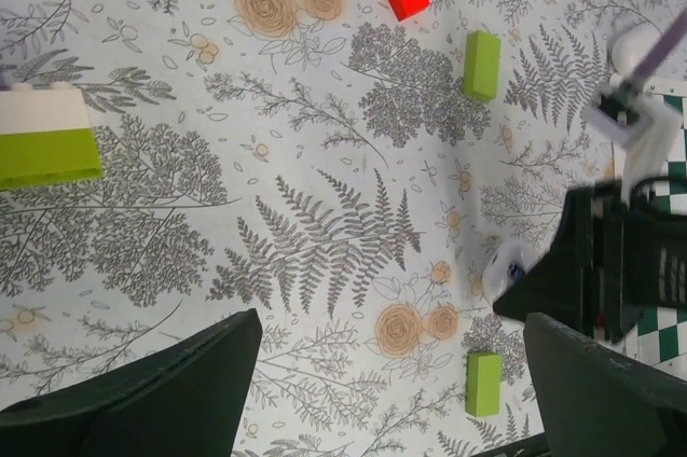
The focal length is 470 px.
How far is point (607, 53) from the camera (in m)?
0.47
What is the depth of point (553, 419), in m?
0.12
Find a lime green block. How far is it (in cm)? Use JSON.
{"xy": [481, 53], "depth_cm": 37.0}
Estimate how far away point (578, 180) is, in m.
0.45
